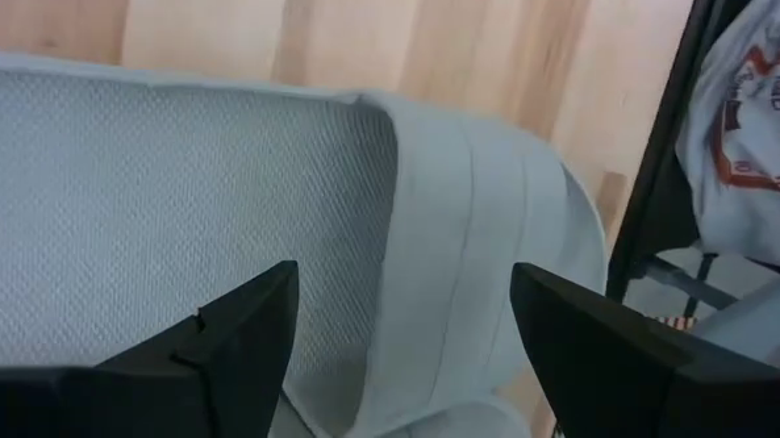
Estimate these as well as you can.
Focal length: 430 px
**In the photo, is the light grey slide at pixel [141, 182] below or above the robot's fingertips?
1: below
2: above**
2

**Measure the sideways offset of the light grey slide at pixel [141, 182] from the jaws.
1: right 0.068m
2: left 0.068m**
2

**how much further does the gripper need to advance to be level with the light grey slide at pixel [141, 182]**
0.006m.

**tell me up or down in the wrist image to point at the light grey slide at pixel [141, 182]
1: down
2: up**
2

